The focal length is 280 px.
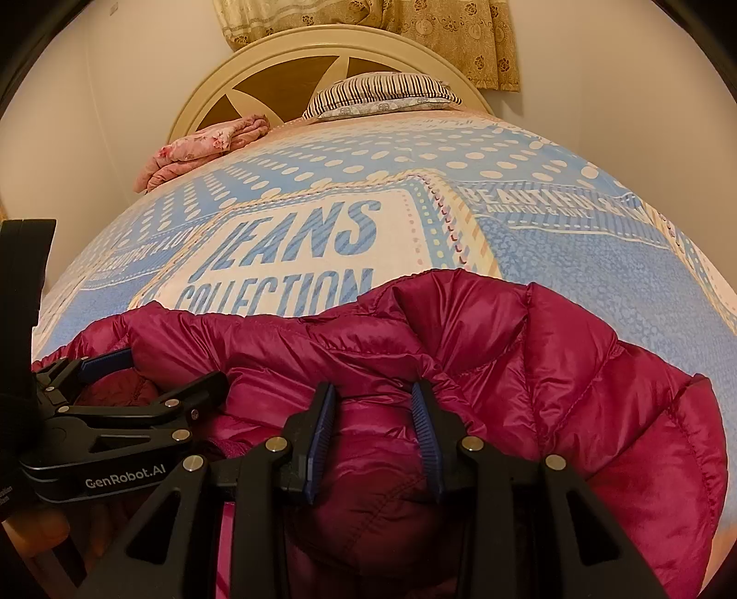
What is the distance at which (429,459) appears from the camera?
8.0cm

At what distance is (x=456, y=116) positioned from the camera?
2.189 feet

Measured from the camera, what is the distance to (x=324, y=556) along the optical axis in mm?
69

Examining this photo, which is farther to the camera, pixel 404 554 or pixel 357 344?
pixel 357 344

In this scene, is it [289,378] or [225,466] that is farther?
[289,378]

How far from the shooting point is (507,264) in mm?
168

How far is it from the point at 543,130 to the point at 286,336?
1706 millimetres

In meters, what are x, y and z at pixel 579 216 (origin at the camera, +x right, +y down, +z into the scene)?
(0.201, -0.099, 0.206)

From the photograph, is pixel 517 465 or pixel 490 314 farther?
pixel 490 314

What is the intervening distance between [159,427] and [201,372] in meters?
0.052

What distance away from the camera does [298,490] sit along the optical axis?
0.205 feet

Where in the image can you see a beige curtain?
[460,36]

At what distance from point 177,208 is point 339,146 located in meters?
0.338

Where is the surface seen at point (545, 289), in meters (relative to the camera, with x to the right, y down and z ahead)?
(0.084, -0.014, 0.118)

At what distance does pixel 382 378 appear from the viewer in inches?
4.57

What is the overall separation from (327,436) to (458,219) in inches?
7.42

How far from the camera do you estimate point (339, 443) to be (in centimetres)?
10.0

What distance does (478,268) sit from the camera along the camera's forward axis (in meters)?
0.169
